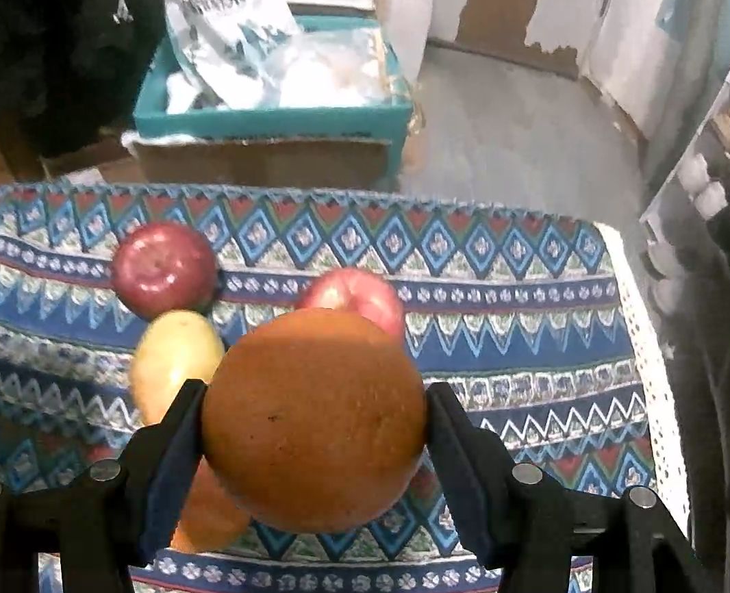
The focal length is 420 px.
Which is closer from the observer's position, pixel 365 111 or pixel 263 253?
pixel 263 253

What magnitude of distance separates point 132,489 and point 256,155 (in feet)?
1.63

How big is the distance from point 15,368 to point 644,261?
125.0 centimetres

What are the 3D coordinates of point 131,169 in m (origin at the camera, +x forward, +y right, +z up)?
(0.651, -0.415, 0.229)

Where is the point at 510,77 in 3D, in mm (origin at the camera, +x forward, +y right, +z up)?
(1377, 571, 814)

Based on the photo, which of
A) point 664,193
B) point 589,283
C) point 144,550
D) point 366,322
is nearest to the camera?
point 144,550

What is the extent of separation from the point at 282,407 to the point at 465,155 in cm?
107.6

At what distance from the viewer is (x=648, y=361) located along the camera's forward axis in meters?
0.29

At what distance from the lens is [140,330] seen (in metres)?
0.28

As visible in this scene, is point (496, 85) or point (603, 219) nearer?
point (603, 219)

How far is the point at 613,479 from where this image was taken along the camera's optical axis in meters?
0.25

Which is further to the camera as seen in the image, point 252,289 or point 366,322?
point 252,289

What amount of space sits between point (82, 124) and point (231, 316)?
73.9cm

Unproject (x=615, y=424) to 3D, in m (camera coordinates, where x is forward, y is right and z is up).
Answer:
(0.269, 0.191, -0.096)

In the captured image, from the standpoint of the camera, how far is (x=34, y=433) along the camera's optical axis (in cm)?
21.4

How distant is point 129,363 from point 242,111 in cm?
31.9

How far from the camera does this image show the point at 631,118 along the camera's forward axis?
4.311ft

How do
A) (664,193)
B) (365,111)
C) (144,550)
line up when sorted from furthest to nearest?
(664,193), (365,111), (144,550)

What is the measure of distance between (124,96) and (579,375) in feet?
2.55

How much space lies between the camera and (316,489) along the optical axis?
0.09 metres

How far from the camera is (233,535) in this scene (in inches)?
7.37

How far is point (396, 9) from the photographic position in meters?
0.90

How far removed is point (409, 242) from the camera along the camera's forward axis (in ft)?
1.10
